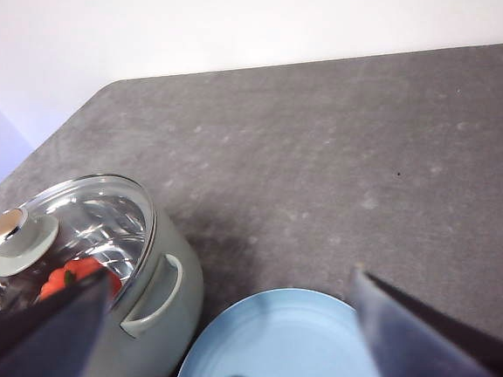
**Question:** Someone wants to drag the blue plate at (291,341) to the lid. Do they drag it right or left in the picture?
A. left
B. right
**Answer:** A

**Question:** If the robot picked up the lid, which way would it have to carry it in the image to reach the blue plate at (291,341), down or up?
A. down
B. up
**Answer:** A

